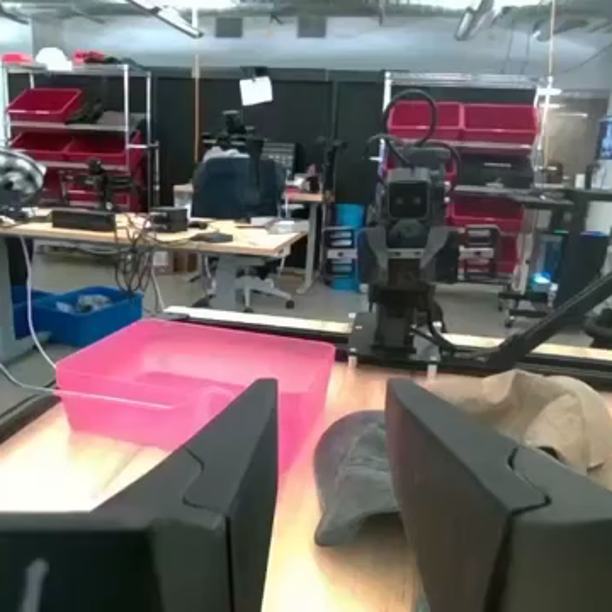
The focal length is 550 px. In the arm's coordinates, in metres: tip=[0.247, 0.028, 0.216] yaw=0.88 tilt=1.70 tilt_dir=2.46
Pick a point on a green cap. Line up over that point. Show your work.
Green cap: at (357, 476)
Where the gripper would land: below the image
Gap right in the image ≈ 0.059 m
Gap up in the image ≈ 0.303 m
Image right, in the arm's axes = (cos(yaw), sin(yaw)) = (cos(0.88), sin(0.88)) = (0.637, 0.771)
Image up, in the arm's axes = (-sin(yaw), cos(yaw)) = (-0.771, 0.637)
Move = gap right × image right + gap up × image up = 0.059 × (0.637, 0.771) + 0.303 × (-0.771, 0.637) = (-0.196, 0.238) m
Goal = tip + move = (0.247, 0.028) + (-0.196, 0.238) = (0.051, 0.266) m
Distance to move = √((-0.196)² + 0.238²) = 0.308 m
Lined up already (within 0.02 m)? 0.308 ≥ 0.02, so no
